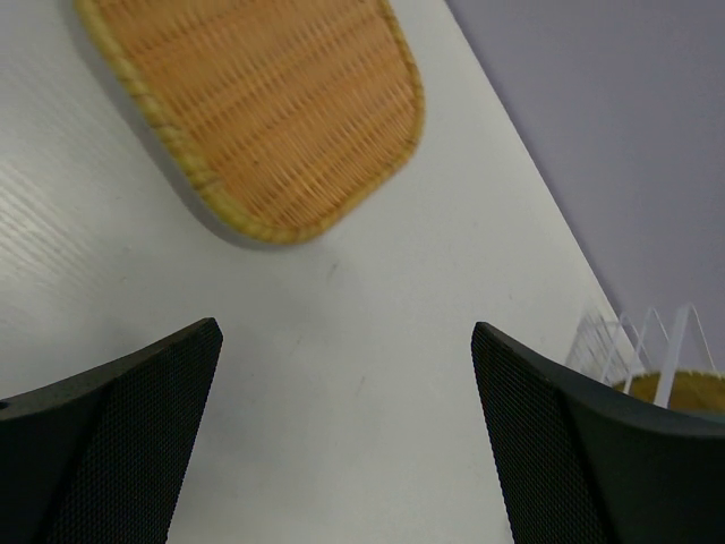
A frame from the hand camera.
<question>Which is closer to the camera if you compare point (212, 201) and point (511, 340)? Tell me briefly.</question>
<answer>Point (511, 340).</answer>
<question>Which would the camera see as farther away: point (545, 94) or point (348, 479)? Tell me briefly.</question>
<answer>My answer is point (545, 94).</answer>
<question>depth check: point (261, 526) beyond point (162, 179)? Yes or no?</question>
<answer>yes</answer>
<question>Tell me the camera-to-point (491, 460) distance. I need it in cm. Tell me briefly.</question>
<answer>It's roughly 42.5 centimeters from the lens.</answer>
